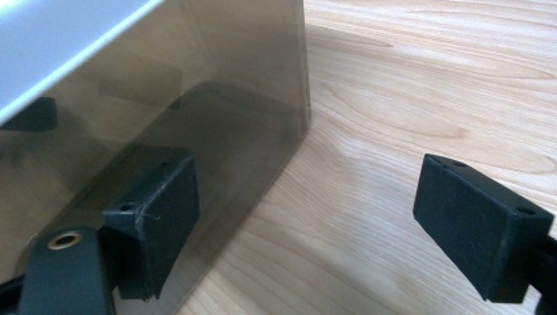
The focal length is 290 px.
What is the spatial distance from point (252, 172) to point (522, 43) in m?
0.20

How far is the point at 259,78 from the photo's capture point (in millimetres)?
121

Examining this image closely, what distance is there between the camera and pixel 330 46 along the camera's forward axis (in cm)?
23.5

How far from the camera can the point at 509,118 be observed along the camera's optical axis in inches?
6.21

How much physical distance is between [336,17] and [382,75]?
0.09 metres

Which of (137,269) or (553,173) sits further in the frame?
(553,173)

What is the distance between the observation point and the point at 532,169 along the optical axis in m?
0.14

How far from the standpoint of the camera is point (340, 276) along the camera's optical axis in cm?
13.2

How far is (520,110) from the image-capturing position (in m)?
0.16

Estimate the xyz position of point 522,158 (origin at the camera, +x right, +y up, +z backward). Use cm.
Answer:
(12.3, -0.1, -14.3)

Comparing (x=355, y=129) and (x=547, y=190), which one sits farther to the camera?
(x=355, y=129)

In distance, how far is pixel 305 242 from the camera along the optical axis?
14.5cm

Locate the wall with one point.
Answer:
[163,112]

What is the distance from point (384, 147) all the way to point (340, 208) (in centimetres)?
4.6

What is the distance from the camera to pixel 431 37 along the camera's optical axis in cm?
21.2

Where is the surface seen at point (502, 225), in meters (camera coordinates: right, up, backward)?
(0.051, -0.015, -0.064)

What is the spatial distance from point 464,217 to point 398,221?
67 millimetres
